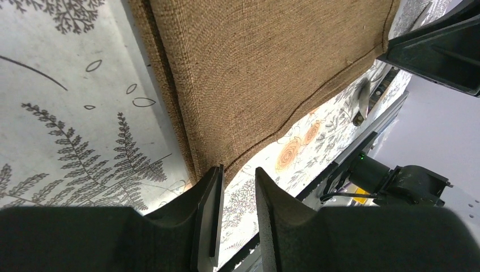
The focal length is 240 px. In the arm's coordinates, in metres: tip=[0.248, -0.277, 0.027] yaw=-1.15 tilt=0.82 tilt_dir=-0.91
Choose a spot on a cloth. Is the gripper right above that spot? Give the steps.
Cloth: pixel (254, 59)
Going straight down, the gripper lands at: (224, 159)
Gap right in the picture ~ 0.024 m
Gap up in the picture ~ 0.058 m
Picture right, in the arm's axes = (cos(yaw), sin(yaw)) = (cos(-1.15), sin(-1.15)) = (0.408, -0.913)
Picture up, in the arm's axes = (-sin(yaw), cos(yaw)) = (0.913, 0.408)
Move = gap right * picture right + gap up * picture up = 0.024 * (0.408, -0.913) + 0.058 * (0.913, 0.408) = (0.063, 0.002) m
Goal = tip + move = (0.248, -0.277) + (0.063, 0.002) = (0.311, -0.275) m
Length of the move = sqrt(0.063**2 + 0.002**2) = 0.063 m
Lined up (within 0.02 m)? 0.063 >= 0.02, so no
